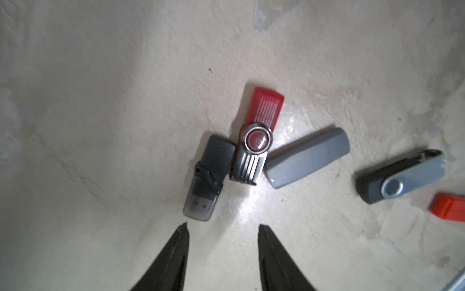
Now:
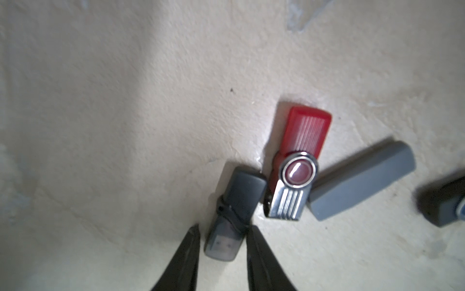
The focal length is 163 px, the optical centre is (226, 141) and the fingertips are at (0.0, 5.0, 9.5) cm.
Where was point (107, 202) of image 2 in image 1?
[94, 155]
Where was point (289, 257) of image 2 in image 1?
[250, 225]
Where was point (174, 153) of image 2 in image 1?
[158, 117]
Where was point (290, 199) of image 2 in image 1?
[250, 163]
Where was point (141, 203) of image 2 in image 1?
[124, 159]
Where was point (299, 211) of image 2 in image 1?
[258, 176]
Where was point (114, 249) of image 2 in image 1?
[94, 201]
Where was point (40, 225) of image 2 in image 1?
[30, 169]
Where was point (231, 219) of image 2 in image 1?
[207, 181]
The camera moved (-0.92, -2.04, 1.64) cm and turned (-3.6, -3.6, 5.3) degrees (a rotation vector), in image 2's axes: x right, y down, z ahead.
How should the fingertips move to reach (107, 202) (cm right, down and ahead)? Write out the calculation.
Match in image 1: (94, 155)
Lens distortion: small
Without the rotation = (94, 155) rotated by (3.6, 3.6, -5.3) degrees = (112, 155)
Parallax in y = 155 − 202 = -47 px
Pixels from centre = 155 − 141 = 14 px
Depth = (focal length × move down − pixels from centre × move ahead) ÷ parallax = (163 × (-2.04) − 14 × 1.64) ÷ (-47) = (-332.52 − 22.96) ÷ (-47) = -355.48 ÷ (-47) = 7.6 cm
Right of the camera = (x − centre x) × depth ÷ focal length = (107 − 226) × 7.6 ÷ 163 = -5.5 cm
Down from the camera = (y − centre y) × depth ÷ focal length = (202 − 141) × 7.6 ÷ 163 = 2.8 cm
Offset = (right, down, depth) − fingertips = (-5.5, 2.8, 7.6) − (0.0, 5.0, 9.5) = (-5.5, -2.2, -1.9) cm
Between the fingers? no
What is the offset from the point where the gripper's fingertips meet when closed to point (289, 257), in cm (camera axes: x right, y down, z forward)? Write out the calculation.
Match in image 1: (250, 225)
Lens distortion: small
Without the rotation = (250, 225) rotated by (3.6, 3.6, -5.3) degrees = (267, 210)
Parallax in y = 210 − 257 = -47 px
Pixels from centre = 210 − 141 = 69 px
Depth = (focal length × move down − pixels from centre × move ahead) ÷ parallax = (163 × (-2.04) − 69 × 1.64) ÷ (-47) = (-332.52 − 113.16) ÷ (-47) = -445.68 ÷ (-47) = 9.5 cm
Right of the camera ≈ 3.7 cm
Down from the camera ≈ 6.3 cm
Offset = (right, down, depth) − fingertips = (3.7, 6.3, 9.5) − (0.0, 5.0, 9.5) = (3.7, 1.3, 0.0) cm
Between the fingers? maybe
